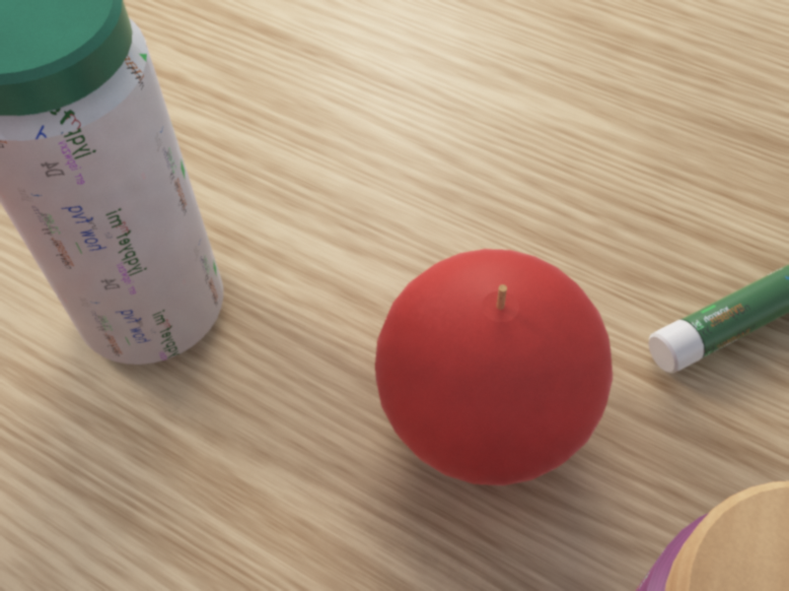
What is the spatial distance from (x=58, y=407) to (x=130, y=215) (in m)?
0.104

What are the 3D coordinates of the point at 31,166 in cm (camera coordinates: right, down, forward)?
(-10.3, -3.7, 25.3)

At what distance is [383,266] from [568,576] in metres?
0.147

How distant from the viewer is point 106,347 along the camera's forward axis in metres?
0.339

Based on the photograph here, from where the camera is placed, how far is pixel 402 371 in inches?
11.11

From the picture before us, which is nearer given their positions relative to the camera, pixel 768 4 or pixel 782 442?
pixel 782 442

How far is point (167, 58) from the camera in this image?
1.492ft

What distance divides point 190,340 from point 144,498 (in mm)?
63

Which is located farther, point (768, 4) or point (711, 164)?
point (768, 4)

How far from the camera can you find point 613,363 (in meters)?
0.350

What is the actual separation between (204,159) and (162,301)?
116 mm

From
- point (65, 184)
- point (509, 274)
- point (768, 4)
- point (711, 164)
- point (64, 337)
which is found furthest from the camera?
point (768, 4)

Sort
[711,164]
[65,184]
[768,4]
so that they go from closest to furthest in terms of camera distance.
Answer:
[65,184]
[711,164]
[768,4]

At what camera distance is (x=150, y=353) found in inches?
13.45

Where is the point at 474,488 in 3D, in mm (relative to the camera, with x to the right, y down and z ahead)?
(29, 70, 322)

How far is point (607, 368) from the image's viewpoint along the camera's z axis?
28.8cm

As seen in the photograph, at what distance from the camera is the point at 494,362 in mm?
269

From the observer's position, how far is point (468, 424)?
0.272 metres

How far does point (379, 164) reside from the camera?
0.411 meters

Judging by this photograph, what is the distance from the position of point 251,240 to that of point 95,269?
0.101 meters

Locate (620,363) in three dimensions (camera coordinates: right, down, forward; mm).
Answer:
(89, 27, 350)

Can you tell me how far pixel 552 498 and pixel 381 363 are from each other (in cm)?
8.3

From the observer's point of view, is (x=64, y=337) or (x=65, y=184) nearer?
(x=65, y=184)
